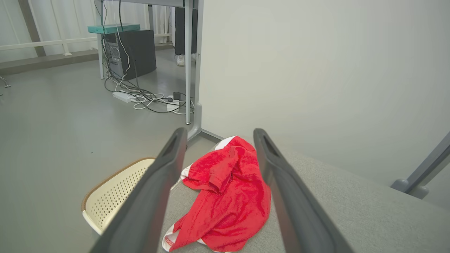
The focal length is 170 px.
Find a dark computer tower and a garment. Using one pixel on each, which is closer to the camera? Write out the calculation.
Dark computer tower: pixel (138, 39), depth ≈ 187.9 cm
Garment: pixel (227, 215), depth ≈ 29.5 cm
Depths: 29.5 < 187.9
Closer to the camera: garment
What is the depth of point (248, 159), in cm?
37.4
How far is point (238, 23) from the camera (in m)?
0.704
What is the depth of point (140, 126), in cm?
119.2
